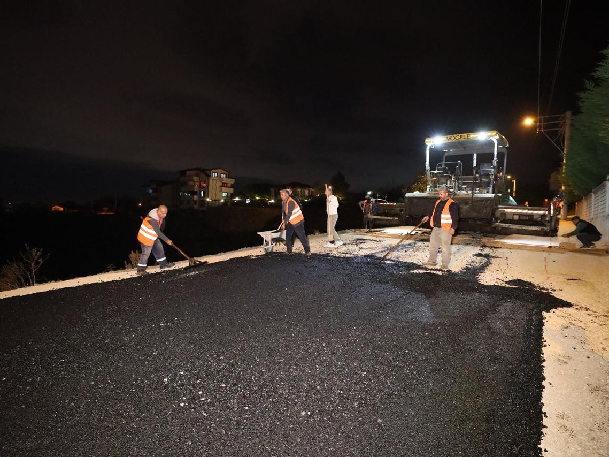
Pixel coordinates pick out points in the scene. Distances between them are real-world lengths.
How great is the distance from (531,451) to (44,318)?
4935 millimetres

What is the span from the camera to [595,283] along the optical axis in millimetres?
5631

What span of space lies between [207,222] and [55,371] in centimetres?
4640

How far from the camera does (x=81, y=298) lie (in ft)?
15.4

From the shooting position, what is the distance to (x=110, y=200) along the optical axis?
67.2 meters

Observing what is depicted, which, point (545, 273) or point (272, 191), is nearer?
point (545, 273)

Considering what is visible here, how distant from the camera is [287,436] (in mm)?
2180

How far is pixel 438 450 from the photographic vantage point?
207 centimetres

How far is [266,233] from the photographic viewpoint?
29.2 feet

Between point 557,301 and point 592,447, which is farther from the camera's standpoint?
point 557,301

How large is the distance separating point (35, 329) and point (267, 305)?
8.41 feet

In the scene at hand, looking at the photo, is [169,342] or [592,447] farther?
[169,342]

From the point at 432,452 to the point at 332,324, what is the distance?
6.24ft

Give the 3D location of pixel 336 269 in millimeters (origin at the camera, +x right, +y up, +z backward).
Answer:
(629, -814, -6633)

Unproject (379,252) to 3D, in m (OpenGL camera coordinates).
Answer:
(1.97, -0.64, -8.74)

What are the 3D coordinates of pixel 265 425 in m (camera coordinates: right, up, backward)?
(-0.27, -1.34, -2.28)

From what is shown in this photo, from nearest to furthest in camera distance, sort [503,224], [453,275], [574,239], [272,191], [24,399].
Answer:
[24,399] → [453,275] → [503,224] → [574,239] → [272,191]

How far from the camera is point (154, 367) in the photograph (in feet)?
9.67

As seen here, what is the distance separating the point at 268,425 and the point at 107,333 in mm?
2320

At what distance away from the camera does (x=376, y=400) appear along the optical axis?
8.28 ft

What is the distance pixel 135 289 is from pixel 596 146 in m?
16.3

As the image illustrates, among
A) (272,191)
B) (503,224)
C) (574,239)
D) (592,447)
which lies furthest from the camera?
(272,191)

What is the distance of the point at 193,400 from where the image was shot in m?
2.52
